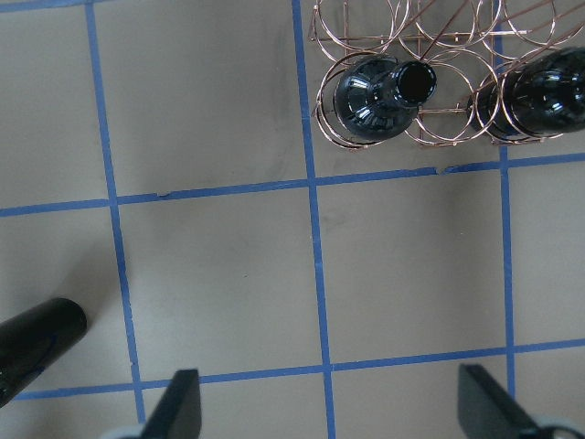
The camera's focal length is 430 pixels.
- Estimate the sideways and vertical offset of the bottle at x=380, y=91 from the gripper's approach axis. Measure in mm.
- Right 50 millimeters and up 133 millimeters.
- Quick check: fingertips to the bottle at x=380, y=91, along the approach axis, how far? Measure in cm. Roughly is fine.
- 16 centimeters.
